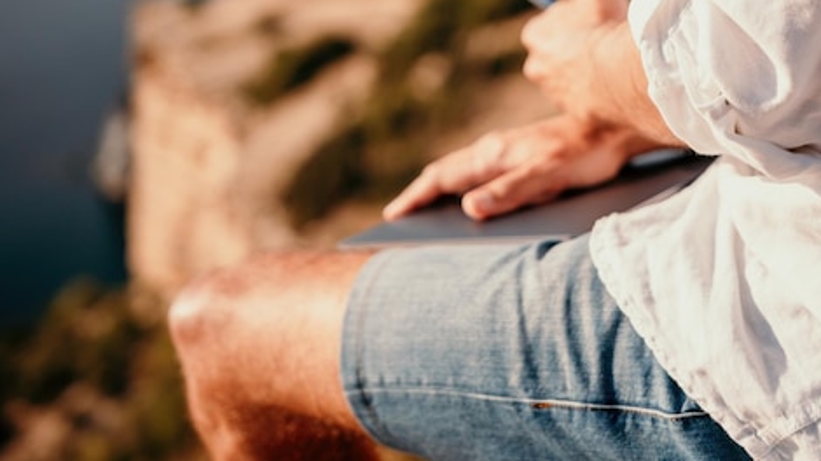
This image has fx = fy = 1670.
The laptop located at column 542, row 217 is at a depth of 46.5 in.
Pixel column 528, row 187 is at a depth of 47.3 in.
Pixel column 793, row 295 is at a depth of 36.3 in.
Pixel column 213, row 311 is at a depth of 44.7 in.
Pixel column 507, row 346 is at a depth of 40.5 in.
